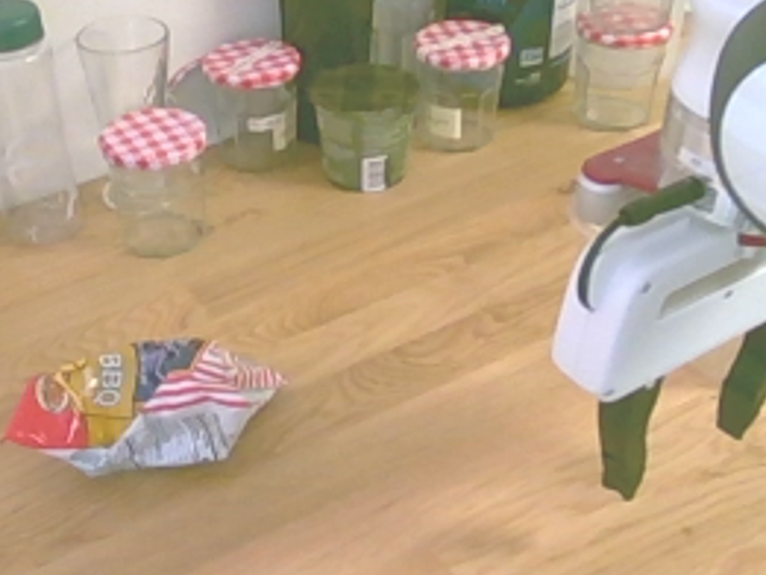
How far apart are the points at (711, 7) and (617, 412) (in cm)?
20.5
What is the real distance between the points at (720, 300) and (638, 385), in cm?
5.4
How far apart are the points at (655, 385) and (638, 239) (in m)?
0.09
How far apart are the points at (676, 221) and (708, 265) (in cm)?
2.6
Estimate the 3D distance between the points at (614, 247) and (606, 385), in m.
0.07
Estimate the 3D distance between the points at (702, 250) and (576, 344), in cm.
6.8
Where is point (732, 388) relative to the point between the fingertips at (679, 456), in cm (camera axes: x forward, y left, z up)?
0.5, -3.1, 3.7
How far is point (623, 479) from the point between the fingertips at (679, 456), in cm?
5.1
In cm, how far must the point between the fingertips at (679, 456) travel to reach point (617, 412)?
8.2
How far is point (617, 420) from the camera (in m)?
0.58
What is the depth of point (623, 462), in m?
0.60
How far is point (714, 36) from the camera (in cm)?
47.8
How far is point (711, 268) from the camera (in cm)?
52.7
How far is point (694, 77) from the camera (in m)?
0.50
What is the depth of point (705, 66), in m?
0.49
